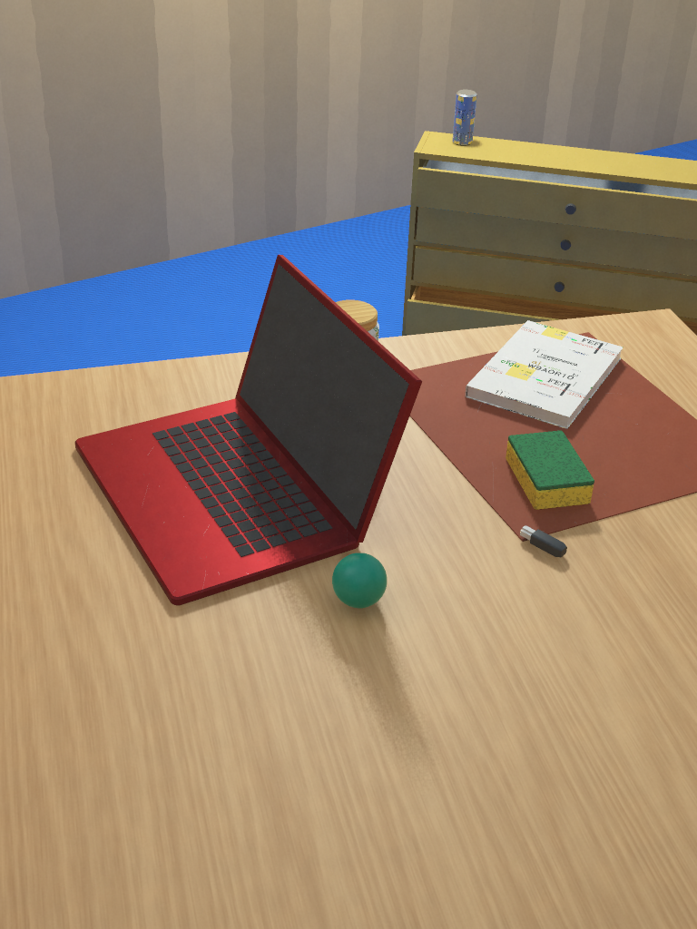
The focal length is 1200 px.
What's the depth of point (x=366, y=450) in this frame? 130 cm
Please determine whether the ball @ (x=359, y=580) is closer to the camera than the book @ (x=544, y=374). yes
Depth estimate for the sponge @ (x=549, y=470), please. 139 cm
